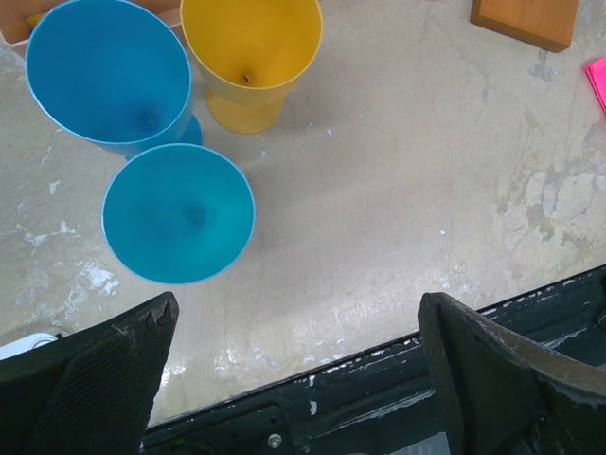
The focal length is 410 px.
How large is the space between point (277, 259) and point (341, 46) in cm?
22.9

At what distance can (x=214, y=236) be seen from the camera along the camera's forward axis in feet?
1.089

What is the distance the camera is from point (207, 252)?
30.9cm

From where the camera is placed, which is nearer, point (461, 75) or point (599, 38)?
point (461, 75)

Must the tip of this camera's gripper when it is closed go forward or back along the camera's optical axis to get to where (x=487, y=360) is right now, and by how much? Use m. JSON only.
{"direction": "back", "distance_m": 0.050}

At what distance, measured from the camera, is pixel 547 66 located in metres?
0.462

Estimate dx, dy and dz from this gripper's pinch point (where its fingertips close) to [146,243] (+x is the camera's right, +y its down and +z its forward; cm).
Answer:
(-10.6, -1.6, 13.1)

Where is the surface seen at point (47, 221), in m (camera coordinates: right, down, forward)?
(-0.230, -0.005, 0.379)

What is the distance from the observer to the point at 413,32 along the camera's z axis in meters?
0.434

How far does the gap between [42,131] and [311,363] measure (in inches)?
13.19

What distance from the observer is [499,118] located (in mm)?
452

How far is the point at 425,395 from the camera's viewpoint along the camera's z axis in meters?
0.431

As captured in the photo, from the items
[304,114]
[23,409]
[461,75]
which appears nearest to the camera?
[23,409]

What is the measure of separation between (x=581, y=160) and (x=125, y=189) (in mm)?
500

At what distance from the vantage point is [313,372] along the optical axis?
423mm

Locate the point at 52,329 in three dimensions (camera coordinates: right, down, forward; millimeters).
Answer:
(-226, 92, 378)

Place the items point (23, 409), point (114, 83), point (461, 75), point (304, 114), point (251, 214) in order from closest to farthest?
point (23, 409) → point (251, 214) → point (114, 83) → point (304, 114) → point (461, 75)

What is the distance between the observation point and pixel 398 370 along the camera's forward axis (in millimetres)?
431

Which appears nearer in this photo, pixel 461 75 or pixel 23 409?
pixel 23 409

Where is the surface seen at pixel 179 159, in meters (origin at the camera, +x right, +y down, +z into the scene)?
(-0.076, -0.042, 0.258)

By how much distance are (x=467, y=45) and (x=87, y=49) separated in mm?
379

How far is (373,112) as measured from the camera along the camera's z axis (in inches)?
16.84

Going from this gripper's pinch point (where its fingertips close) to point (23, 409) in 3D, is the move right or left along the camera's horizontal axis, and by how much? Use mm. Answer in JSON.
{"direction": "left", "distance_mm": 52}

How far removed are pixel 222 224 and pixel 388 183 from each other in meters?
0.191

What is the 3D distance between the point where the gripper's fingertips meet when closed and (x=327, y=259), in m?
0.274

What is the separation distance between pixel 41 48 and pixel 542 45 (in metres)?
0.490

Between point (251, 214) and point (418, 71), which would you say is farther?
point (418, 71)
